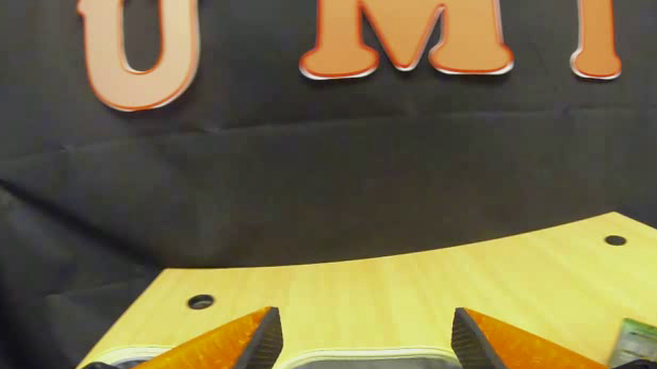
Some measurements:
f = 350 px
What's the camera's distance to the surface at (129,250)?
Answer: Approximately 649 mm
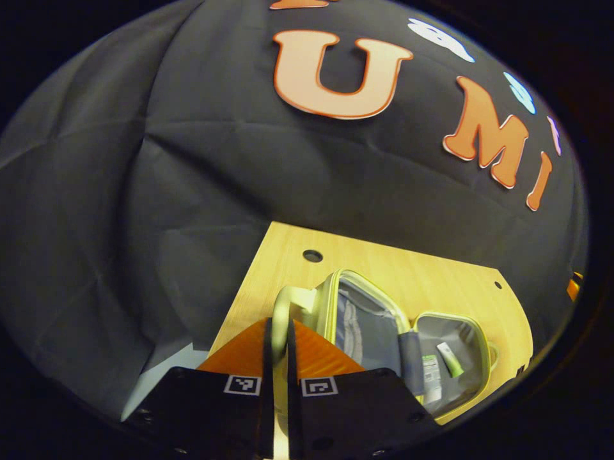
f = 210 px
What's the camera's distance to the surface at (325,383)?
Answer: Approximately 63 mm
